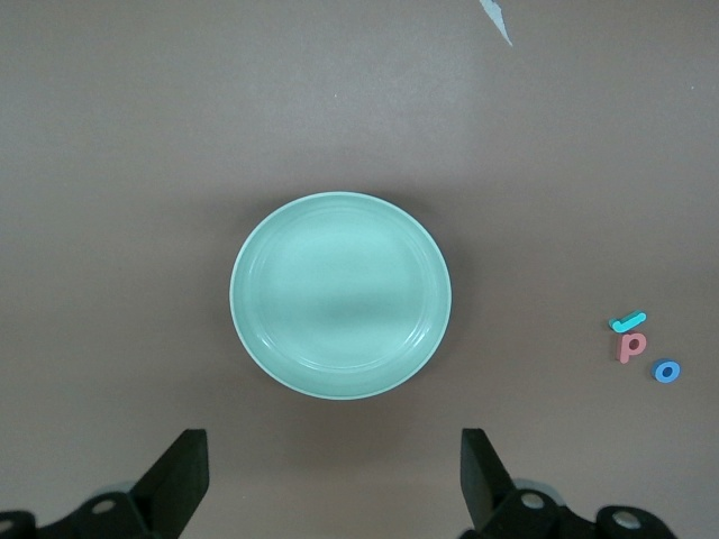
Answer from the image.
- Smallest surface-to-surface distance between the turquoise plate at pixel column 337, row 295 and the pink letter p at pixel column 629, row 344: 18.0 cm
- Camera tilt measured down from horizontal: 74 deg
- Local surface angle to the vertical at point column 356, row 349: 85 deg
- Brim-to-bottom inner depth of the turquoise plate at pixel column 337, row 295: 2.1 cm
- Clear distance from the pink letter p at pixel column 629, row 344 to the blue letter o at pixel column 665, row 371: 2.4 cm
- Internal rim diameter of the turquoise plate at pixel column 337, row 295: 18.7 cm
